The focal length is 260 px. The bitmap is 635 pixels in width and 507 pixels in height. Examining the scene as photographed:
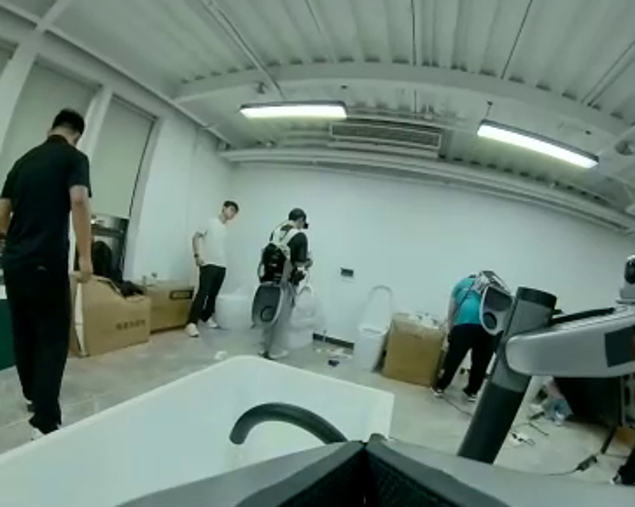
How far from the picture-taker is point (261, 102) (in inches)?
116.68

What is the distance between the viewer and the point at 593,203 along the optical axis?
7.284ft

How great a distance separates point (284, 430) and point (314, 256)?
2.758m

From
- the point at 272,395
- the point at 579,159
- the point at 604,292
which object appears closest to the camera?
the point at 272,395

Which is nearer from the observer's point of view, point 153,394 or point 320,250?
point 153,394

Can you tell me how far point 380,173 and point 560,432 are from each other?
3.533m

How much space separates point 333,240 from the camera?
3.559 metres

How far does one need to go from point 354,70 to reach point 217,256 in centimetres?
244.8

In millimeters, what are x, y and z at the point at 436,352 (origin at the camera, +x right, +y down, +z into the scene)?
(1152, 937, 2264)

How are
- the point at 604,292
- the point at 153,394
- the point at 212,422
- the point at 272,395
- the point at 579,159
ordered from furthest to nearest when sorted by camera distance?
the point at 604,292
the point at 579,159
the point at 272,395
the point at 212,422
the point at 153,394

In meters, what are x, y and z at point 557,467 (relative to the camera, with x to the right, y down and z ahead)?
(1.596, 1.370, 0.943)

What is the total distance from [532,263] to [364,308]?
7.310 ft

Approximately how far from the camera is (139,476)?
51.9 centimetres

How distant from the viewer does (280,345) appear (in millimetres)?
2592

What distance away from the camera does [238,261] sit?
13.089 feet

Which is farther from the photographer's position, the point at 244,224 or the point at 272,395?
the point at 244,224

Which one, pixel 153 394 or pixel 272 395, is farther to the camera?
pixel 272 395

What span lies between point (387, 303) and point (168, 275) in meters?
2.784

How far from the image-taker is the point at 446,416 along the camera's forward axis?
169.3 centimetres

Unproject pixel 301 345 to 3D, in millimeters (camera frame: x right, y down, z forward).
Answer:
(-208, 1090, 3046)

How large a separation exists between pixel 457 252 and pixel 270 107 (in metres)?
2.627

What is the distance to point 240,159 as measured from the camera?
3856 millimetres

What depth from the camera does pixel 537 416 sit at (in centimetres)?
164.1
